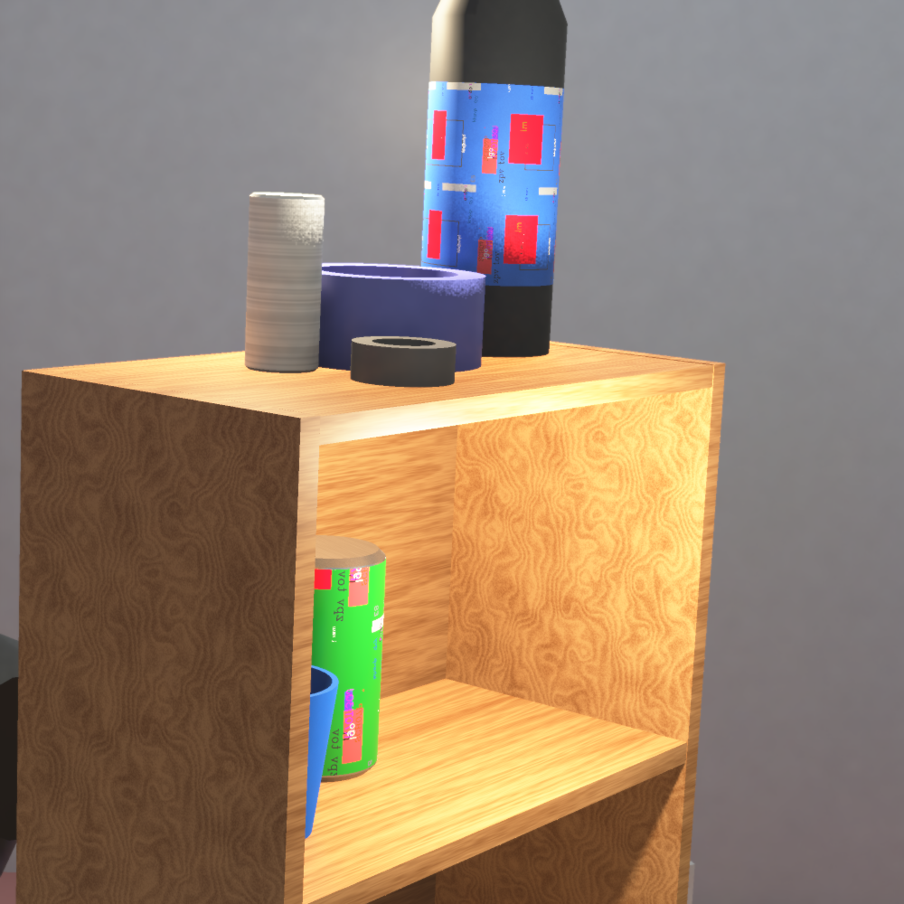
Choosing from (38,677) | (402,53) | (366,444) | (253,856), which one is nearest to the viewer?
(253,856)

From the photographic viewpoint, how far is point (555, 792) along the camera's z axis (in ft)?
3.366

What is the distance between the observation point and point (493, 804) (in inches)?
39.50

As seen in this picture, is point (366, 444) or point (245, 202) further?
point (245, 202)

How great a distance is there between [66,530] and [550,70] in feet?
1.227

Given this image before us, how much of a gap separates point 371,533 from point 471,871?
0.243m

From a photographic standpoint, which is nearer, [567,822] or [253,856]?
[253,856]

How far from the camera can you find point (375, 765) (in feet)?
3.464

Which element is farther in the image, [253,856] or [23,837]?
[23,837]

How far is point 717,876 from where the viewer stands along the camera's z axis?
4226 millimetres

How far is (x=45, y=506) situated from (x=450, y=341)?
22.3 centimetres

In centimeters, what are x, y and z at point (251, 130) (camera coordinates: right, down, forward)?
(-41.3, -66.3, 396.4)

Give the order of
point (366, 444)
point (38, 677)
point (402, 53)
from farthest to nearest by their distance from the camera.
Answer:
point (402, 53) > point (366, 444) > point (38, 677)

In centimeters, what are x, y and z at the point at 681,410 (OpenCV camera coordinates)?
(13.1, -2.4, 110.3)

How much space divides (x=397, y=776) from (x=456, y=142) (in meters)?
0.349

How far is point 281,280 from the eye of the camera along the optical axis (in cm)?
95.2

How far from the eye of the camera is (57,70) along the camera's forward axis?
12.946ft

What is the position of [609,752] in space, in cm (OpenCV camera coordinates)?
(9.0, 17.1, 109.7)

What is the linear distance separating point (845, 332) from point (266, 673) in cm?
333.2

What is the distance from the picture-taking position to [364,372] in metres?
0.938

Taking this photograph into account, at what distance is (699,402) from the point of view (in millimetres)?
1095

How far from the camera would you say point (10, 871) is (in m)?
4.229

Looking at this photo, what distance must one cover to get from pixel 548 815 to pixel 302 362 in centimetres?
27.2
